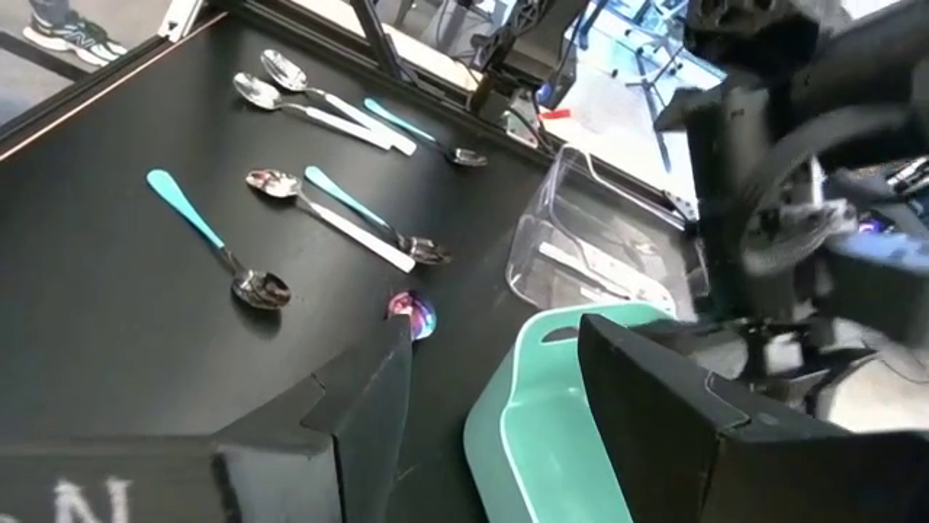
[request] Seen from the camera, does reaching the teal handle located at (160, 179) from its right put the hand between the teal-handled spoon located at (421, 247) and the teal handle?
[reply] yes
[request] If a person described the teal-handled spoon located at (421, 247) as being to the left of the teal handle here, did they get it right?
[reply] no
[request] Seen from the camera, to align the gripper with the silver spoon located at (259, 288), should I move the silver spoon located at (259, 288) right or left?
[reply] right
